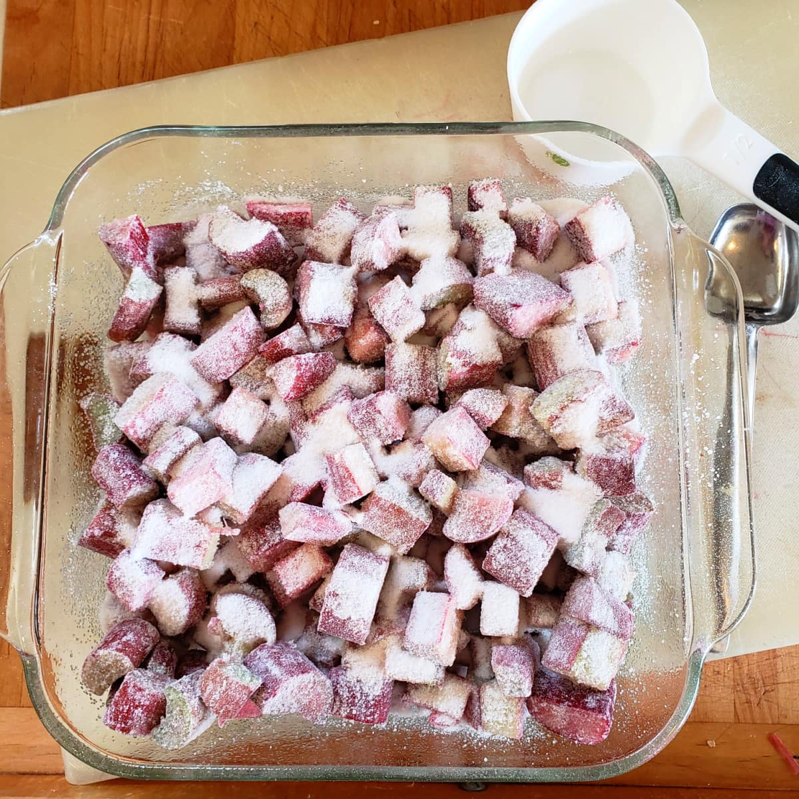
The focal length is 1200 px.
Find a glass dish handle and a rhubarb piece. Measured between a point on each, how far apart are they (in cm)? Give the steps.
Glass dish handle: pixel (716, 439), depth ≈ 42.7 cm
Rhubarb piece: pixel (118, 654), depth ≈ 40.4 cm
Gap across the image ≈ 21.9 cm
Depth gap = 42.7 - 40.4 = 2.3 cm
Total distance = sqrt(gap across the image^2 + depth gap^2) = sqrt(21.9^2 + 2.3^2) = 22.0 cm
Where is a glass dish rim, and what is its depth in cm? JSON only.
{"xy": [330, 770], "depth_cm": 40.6}
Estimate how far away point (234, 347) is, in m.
0.416
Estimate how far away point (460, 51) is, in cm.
48.7
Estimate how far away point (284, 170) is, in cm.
44.5
